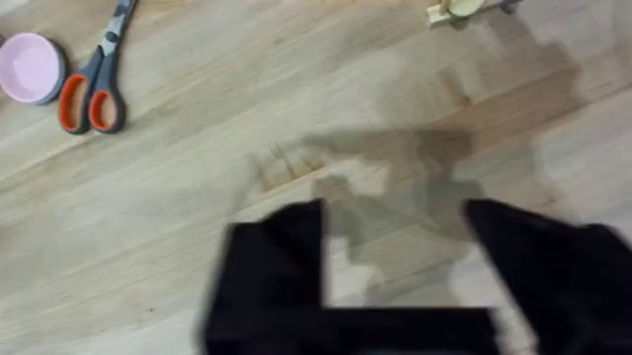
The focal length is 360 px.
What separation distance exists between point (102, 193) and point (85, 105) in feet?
0.340

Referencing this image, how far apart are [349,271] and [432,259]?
8.7 centimetres

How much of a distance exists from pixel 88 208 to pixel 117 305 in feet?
0.390

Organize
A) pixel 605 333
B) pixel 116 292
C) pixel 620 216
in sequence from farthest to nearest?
1. pixel 116 292
2. pixel 620 216
3. pixel 605 333

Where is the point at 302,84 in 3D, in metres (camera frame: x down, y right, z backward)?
(-0.105, -0.011, -0.390)

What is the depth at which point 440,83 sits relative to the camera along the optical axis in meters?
0.372

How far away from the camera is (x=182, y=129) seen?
0.408 m

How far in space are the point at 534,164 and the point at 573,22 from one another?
5.68 inches

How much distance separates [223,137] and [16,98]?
249mm

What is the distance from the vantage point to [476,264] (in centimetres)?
37.0

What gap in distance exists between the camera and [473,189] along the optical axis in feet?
1.211

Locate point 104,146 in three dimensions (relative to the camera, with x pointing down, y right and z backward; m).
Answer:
(-0.041, -0.245, -0.421)

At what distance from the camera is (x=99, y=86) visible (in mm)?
409

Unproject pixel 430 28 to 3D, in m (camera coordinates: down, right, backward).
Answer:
(-0.159, 0.121, -0.372)

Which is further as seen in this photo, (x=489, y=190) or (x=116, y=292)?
(x=116, y=292)

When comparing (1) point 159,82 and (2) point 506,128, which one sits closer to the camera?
(2) point 506,128

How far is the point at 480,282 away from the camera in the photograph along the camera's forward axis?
369 mm

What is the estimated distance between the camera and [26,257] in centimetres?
43.6

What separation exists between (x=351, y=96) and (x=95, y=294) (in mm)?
376

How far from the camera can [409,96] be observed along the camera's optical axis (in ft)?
1.233

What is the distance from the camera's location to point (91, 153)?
42.3 cm

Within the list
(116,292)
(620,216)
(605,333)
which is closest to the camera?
(605,333)

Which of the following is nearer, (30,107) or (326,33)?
(326,33)
